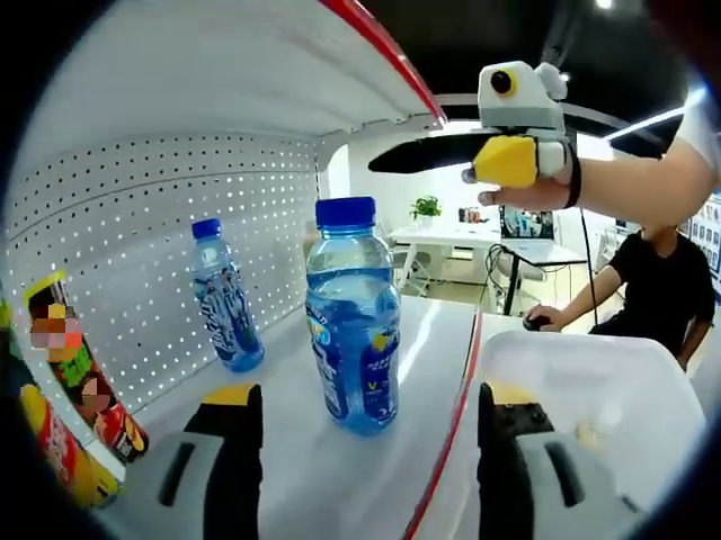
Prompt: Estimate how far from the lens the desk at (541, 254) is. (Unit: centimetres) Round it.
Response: Around 75 cm

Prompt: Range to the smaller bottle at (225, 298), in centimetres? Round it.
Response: Around 25 cm

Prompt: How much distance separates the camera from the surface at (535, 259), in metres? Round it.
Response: Around 0.72 m

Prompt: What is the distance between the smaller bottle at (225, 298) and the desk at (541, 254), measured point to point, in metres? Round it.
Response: Around 1.00 m

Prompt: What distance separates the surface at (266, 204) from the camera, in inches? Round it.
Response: Around 16 in

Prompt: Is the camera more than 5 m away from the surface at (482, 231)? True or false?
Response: False

